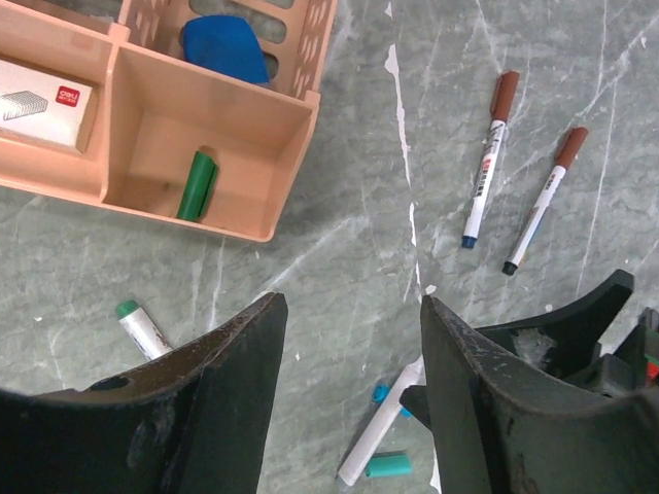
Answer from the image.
| the teal cap at <128, 306> forward separation from the gripper tips along the gripper's pointing direction | 48 mm |
| L/R offset from the gripper to the teal cap at <128, 306> | 129 mm left |
| gap fingertips the pen at <508, 82> | 263 mm |
